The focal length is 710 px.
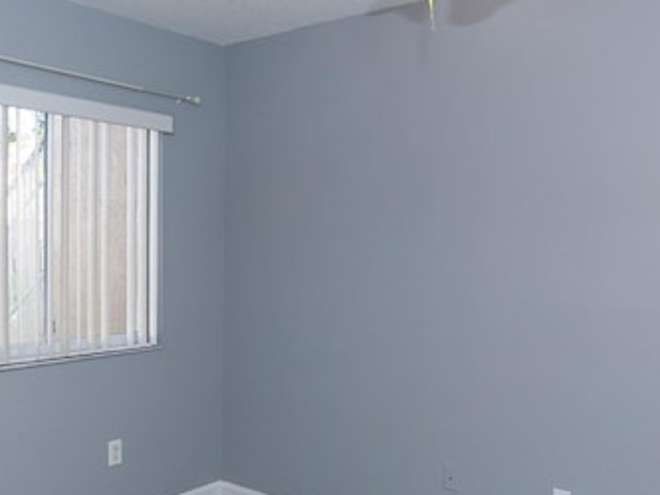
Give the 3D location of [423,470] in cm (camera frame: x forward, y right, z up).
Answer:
(322, 41, -100)

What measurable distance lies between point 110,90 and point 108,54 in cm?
16

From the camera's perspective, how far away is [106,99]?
322 cm

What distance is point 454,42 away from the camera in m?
3.17

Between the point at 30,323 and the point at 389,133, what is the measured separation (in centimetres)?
181

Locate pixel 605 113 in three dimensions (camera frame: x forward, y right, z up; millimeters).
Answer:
(2837, 1010, 494)

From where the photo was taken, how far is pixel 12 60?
2803 millimetres

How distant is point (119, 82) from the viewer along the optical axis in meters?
3.28

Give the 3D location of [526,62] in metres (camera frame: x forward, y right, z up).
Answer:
(3.00, 0.77, 0.73)

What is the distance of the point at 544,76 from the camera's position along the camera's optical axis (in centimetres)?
297

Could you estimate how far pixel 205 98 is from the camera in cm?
377

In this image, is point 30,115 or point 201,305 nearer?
point 30,115

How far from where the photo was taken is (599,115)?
2.85m

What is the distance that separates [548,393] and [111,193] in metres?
2.09

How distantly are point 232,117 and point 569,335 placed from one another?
2.04 metres

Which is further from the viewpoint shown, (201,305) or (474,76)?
(201,305)

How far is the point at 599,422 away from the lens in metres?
2.83

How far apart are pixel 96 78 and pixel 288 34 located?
102 cm

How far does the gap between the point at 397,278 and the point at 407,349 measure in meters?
0.33

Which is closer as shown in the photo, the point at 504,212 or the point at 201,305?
the point at 504,212

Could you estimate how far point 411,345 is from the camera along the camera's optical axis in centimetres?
327
